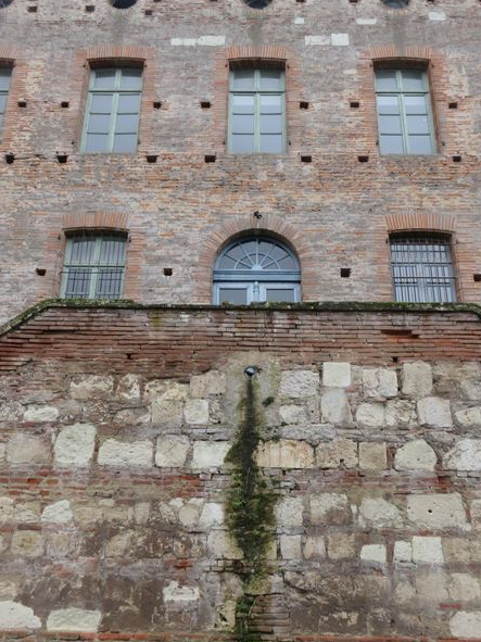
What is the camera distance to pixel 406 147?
13.5 meters

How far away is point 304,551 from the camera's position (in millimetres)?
5878

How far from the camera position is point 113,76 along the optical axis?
1445cm

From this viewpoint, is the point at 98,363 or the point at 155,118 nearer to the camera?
the point at 98,363

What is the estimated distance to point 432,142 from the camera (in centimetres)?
1356

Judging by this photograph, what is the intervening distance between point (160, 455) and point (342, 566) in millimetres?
1893

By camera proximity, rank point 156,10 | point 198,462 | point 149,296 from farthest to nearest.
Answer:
point 156,10 > point 149,296 > point 198,462

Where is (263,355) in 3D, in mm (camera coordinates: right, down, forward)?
(224, 341, 6639)

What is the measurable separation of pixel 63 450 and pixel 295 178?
26.7 ft

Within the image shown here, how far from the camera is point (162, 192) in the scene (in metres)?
12.9

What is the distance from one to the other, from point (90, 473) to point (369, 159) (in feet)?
29.8

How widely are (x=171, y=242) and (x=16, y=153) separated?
3.77m

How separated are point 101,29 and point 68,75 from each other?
137 cm

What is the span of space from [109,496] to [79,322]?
1.78m

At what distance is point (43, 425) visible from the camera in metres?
6.41

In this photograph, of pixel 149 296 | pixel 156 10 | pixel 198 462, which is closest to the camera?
pixel 198 462

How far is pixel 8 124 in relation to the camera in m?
13.7

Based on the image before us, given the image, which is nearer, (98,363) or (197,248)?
(98,363)

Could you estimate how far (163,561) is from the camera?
5890mm

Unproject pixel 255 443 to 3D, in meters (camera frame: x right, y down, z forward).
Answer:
(0.14, 1.14, 6.27)

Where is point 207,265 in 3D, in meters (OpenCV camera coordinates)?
(-0.58, -0.99, 12.17)

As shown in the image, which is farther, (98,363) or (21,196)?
(21,196)

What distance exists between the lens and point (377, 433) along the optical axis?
20.6 feet
